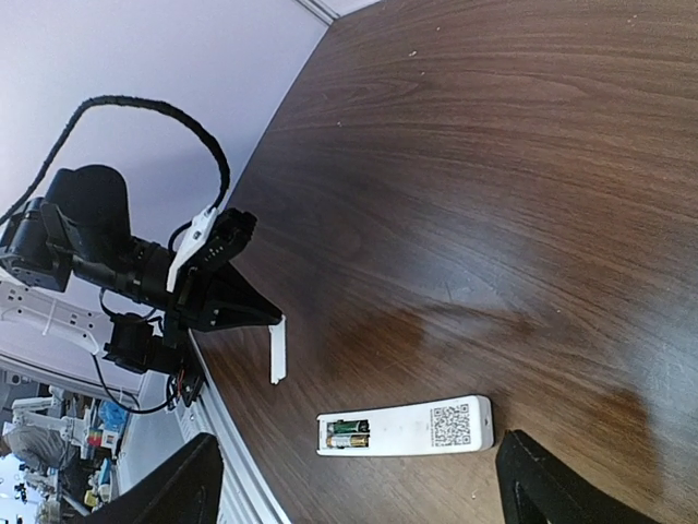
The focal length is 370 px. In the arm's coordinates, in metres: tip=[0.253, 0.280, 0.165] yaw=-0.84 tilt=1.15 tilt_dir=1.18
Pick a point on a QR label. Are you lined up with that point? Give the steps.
QR label: at (449, 420)
Spot straight below the gripper: (537, 444)
Offset right in the image ≈ -0.047 m
Offset up in the image ≈ 0.024 m
Image right, in the arm's axes = (cos(yaw), sin(yaw)) = (cos(-0.84), sin(-0.84)) = (0.667, -0.745)
Image up, in the arm's axes = (-sin(yaw), cos(yaw)) = (0.745, 0.667)
Move = offset right * image right + offset up * image up = -0.047 * (0.667, -0.745) + 0.024 * (0.745, 0.667) = (-0.013, 0.051) m
Goal = tip + move = (0.253, 0.280) + (-0.013, 0.051) = (0.240, 0.331) m
Distance to move = sqrt((-0.013)^2 + 0.051^2) = 0.053 m
Lined up (within 0.02 m)? 0.053 >= 0.02, so no
